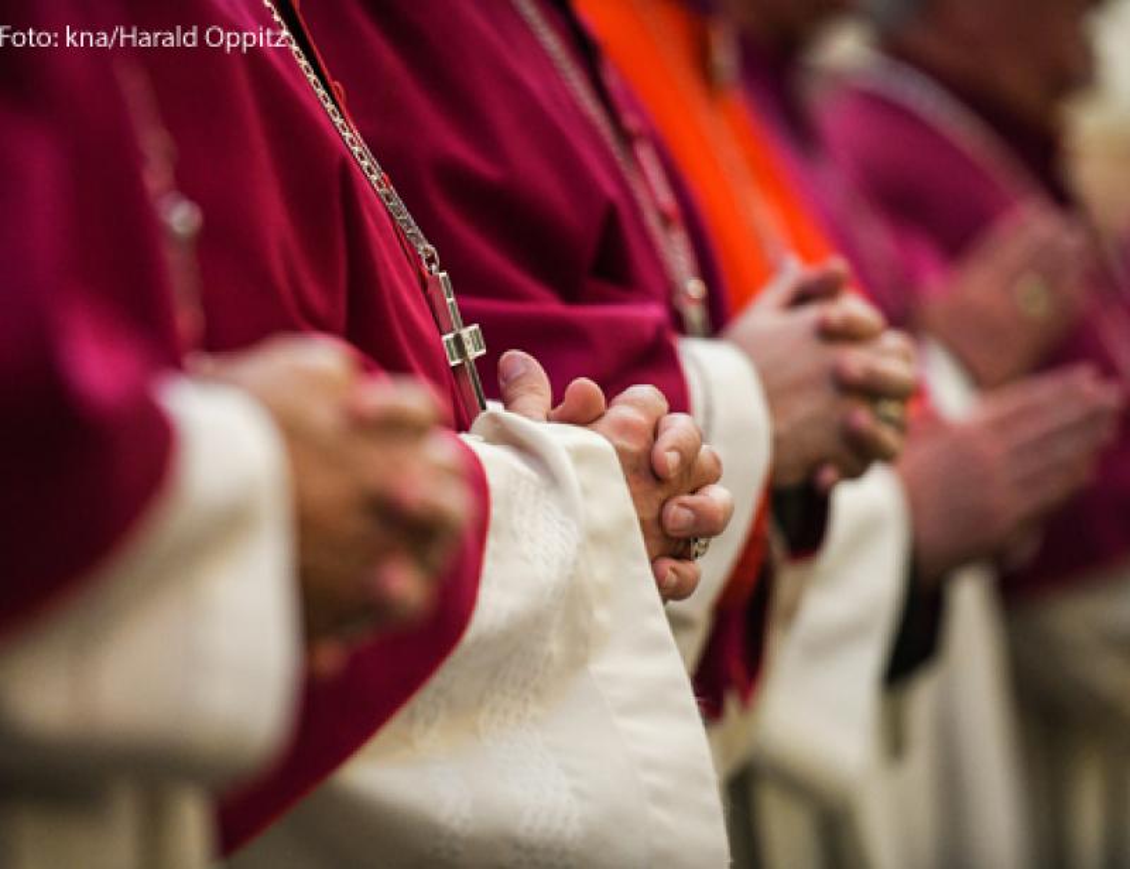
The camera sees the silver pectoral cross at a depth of 1123 mm.
